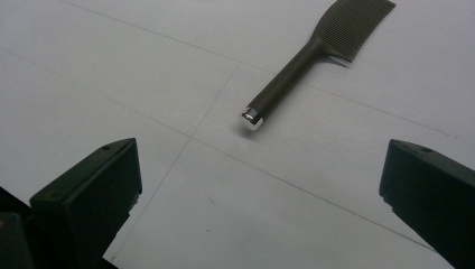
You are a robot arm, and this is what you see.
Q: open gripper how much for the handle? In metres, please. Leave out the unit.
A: 0.017
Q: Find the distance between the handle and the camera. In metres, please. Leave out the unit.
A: 0.200
